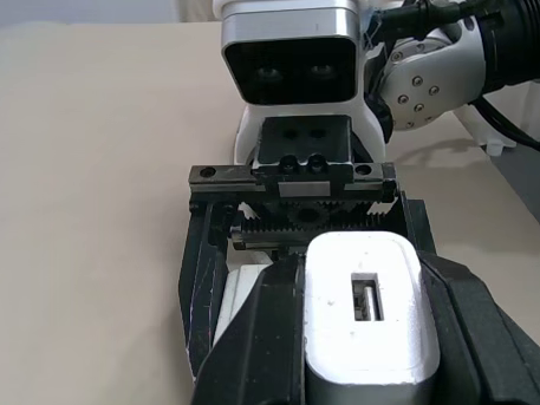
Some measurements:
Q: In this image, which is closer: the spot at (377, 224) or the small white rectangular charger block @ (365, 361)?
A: The small white rectangular charger block @ (365, 361)
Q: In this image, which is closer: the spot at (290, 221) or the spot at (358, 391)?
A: The spot at (358, 391)
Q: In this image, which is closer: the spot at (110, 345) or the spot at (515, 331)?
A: The spot at (515, 331)
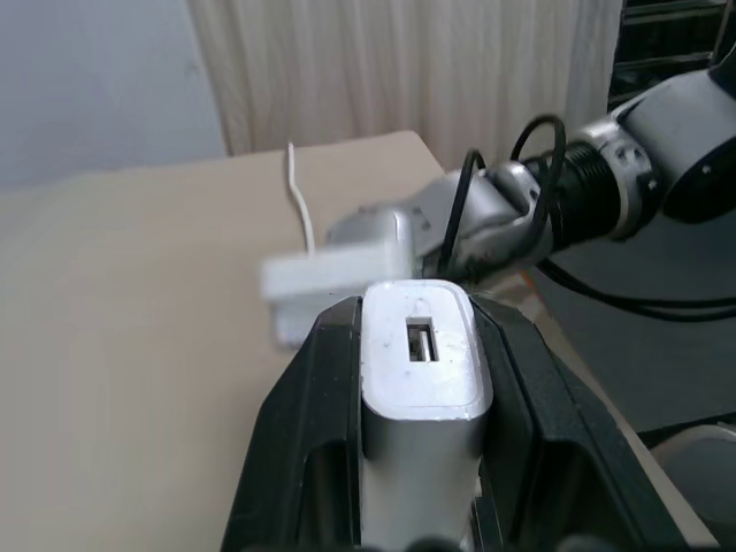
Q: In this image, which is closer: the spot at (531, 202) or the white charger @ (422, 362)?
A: The white charger @ (422, 362)
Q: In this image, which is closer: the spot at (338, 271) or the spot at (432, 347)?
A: The spot at (432, 347)
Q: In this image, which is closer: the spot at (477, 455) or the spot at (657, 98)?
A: The spot at (477, 455)
